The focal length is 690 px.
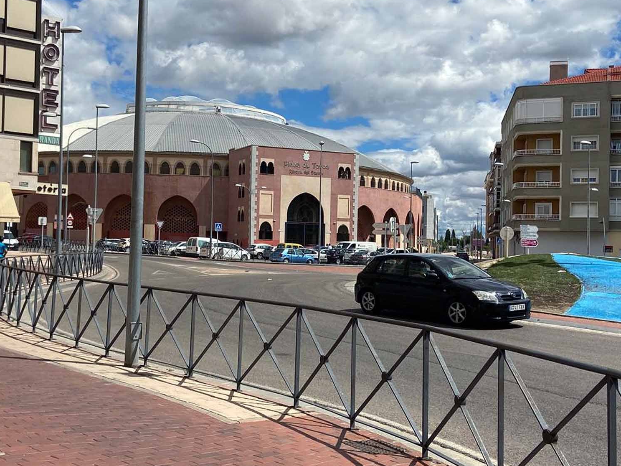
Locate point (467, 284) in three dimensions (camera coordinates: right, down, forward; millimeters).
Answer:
(3244, 1061, 14146)

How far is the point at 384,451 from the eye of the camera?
215 inches

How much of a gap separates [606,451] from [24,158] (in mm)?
40860

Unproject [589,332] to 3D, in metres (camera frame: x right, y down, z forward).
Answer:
(5.94, 2.13, 14.56)

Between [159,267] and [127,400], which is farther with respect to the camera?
[159,267]

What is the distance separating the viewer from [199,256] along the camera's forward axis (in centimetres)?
5761

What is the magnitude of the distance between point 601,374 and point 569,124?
185ft

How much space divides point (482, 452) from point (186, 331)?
541cm

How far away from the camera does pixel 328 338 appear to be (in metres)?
7.51

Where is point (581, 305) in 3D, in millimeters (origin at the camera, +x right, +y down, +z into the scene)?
(7403, 1988, 18687)

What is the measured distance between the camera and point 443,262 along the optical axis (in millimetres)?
15084

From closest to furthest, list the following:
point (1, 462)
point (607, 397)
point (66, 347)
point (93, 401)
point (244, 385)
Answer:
point (607, 397) → point (1, 462) → point (93, 401) → point (244, 385) → point (66, 347)

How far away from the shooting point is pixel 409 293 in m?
14.9

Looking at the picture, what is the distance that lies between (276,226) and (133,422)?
235ft

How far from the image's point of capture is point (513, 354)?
4.66 meters

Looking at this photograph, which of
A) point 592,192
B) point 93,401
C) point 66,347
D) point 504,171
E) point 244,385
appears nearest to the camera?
point 93,401

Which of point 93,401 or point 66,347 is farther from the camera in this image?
point 66,347

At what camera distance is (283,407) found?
692cm

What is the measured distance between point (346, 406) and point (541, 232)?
2144 inches

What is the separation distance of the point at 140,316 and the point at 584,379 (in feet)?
23.8

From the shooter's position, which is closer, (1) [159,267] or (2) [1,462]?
(2) [1,462]

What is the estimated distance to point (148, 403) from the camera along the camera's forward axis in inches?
266

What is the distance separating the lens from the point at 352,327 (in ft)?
21.1
